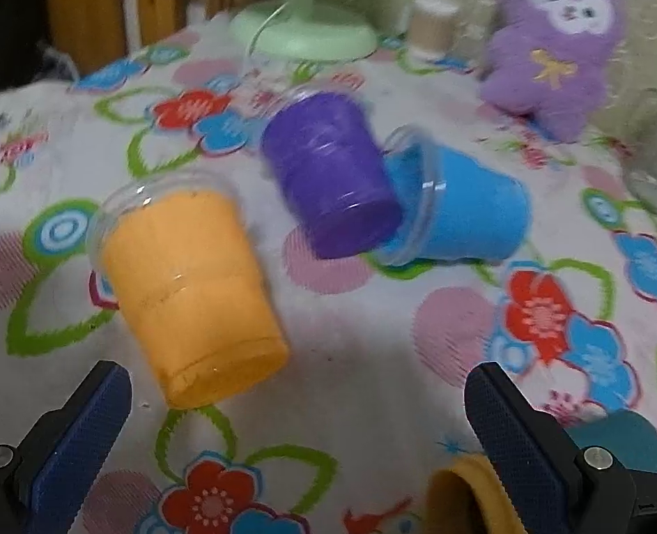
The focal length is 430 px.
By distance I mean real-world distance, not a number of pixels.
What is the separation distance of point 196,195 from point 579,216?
30.1cm

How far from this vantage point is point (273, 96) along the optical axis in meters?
0.348

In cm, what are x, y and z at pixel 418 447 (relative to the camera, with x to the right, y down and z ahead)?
(4.2, 8.2, 18.0)

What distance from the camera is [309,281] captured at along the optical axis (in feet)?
0.756

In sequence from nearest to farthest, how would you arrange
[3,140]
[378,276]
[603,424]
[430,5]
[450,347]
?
[603,424]
[450,347]
[378,276]
[3,140]
[430,5]

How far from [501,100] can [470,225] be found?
25.7cm

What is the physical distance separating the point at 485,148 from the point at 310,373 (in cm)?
26.2

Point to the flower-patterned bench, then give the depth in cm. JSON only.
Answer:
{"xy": [370, 327], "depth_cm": 21.7}

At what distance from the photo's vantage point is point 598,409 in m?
0.202

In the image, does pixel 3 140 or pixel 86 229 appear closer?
pixel 86 229

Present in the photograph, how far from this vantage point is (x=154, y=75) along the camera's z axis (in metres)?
0.350

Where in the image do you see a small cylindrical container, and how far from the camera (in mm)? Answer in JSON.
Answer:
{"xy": [432, 21], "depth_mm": 423}

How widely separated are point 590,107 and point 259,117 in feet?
1.092

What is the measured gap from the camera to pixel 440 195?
7.77 inches

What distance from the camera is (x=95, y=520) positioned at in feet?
0.441

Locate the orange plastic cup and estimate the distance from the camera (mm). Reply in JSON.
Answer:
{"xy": [192, 299], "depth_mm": 147}

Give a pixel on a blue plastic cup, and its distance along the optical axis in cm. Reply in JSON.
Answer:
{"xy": [460, 208], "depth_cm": 20.6}

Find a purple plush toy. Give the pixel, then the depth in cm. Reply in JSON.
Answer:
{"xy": [558, 35], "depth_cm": 32.6}

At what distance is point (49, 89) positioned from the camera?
52.2cm

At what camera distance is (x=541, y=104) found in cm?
37.2

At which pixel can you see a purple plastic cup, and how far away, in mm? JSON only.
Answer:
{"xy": [332, 178], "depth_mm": 207}

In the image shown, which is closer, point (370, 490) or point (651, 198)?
point (370, 490)

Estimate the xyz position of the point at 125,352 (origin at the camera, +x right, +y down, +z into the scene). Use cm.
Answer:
(-9.6, 4.2, 18.6)
